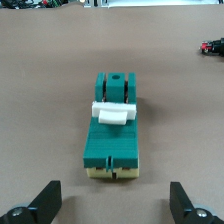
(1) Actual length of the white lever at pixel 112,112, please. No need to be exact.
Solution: 38 mm
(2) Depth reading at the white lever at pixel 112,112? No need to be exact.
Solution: 166 mm
